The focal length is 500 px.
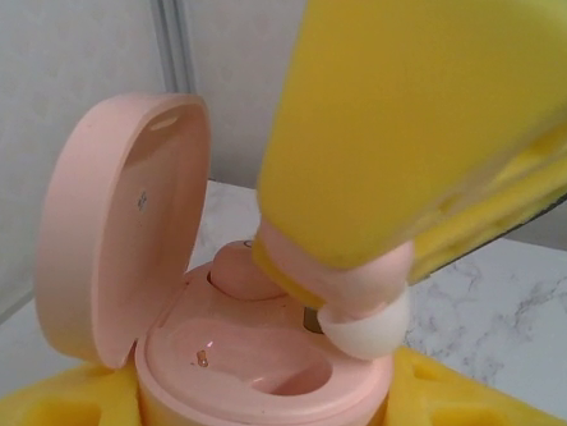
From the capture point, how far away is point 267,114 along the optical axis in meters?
0.782

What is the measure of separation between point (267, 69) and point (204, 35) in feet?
0.371

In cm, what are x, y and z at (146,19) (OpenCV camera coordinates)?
(-20.0, -28.0, 72.2)

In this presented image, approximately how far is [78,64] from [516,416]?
0.658 metres

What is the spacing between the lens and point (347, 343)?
0.071 meters

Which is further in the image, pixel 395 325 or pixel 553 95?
pixel 395 325

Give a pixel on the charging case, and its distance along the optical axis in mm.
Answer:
[249,417], 61 mm

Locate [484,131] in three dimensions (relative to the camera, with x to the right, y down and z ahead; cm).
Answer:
(1.9, -0.8, 4.9)

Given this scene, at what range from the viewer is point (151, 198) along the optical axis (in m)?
0.087

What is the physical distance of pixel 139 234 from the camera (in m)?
0.082

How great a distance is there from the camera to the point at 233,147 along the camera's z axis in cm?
84.5

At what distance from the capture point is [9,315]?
0.561m

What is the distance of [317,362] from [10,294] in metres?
0.617

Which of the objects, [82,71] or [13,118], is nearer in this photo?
[13,118]

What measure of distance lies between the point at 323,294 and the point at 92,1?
66.7 cm

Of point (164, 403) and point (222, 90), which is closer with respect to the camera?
point (164, 403)

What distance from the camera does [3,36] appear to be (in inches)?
20.27

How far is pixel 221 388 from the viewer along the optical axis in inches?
2.56
